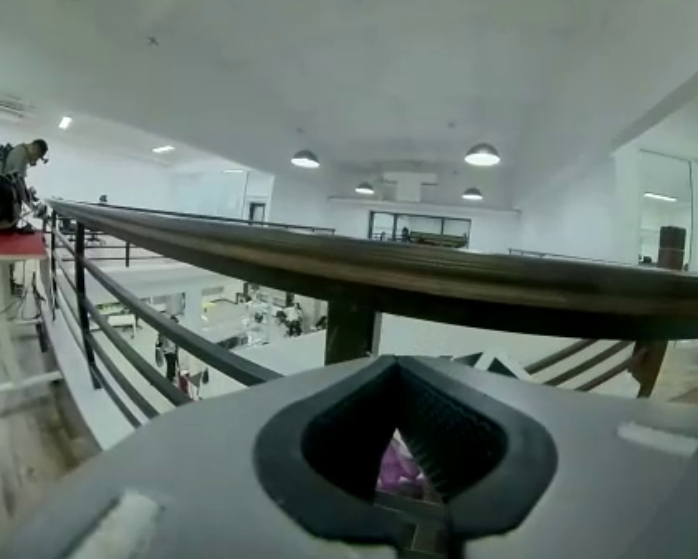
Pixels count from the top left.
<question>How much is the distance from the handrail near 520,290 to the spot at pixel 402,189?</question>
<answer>about 6.32 m</answer>
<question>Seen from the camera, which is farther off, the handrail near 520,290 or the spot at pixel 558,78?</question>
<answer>the spot at pixel 558,78</answer>
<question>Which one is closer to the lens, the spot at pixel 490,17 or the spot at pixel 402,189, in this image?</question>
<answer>the spot at pixel 490,17</answer>
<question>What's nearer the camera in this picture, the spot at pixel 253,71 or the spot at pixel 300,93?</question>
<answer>the spot at pixel 253,71</answer>
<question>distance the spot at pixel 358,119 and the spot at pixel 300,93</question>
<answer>about 1.36 m</answer>
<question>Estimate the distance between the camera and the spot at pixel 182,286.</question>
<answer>about 4.06 m</answer>
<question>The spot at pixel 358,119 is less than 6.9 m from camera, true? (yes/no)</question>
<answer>yes</answer>
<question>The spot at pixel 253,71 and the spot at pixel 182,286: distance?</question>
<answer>about 3.85 m</answer>
